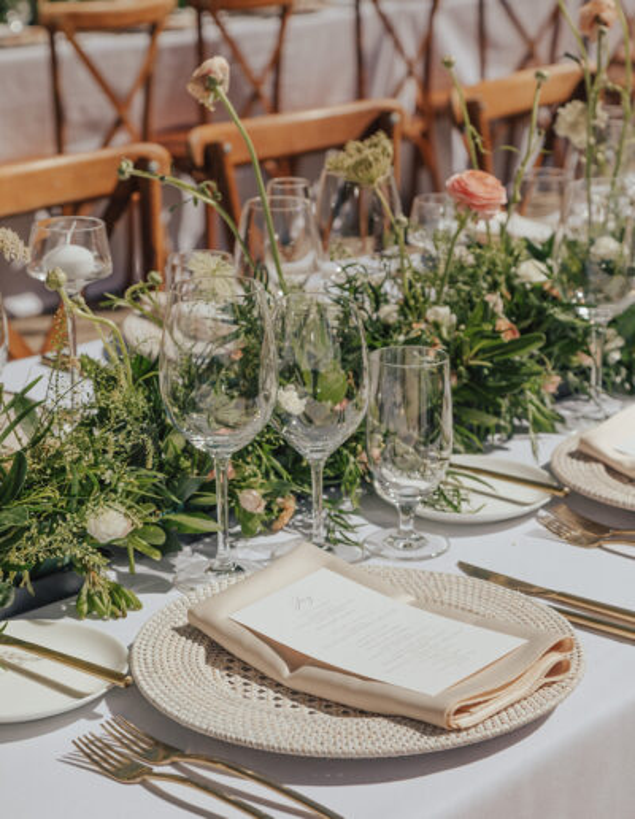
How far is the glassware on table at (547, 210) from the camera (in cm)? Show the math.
Opposite edges: (567, 171), (551, 251)
Real size: about 10.1 cm
Apparent size = sqrt((567 - 551)^2 + (251 - 171)^2) = 82 px
Focal length: about 1820 px
Distance from the camera = focal length * real size / apparent size = 1820 * 10.1 / 82 = 224.2 cm
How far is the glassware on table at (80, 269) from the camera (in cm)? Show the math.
Opposite edges: (71, 216), (71, 361)
Real size: about 17.5 cm
Apparent size = 361 - 216 = 145 px
Distance from the camera = focal length * real size / apparent size = 1820 * 17.5 / 145 = 219.7 cm
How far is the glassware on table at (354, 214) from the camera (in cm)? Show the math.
Opposite edges: (326, 168), (326, 258)
Real size: about 10.8 cm
Apparent size = 258 - 168 = 90 px
Distance from the camera = focal length * real size / apparent size = 1820 * 10.8 / 90 = 218.4 cm
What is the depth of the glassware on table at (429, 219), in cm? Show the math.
Opposite edges: (432, 192), (433, 255)
Real size: about 8.4 cm
Apparent size = sqrt((433 - 432)^2 + (255 - 192)^2) = 63 px
Distance from the camera = focal length * real size / apparent size = 1820 * 8.4 / 63 = 242.7 cm
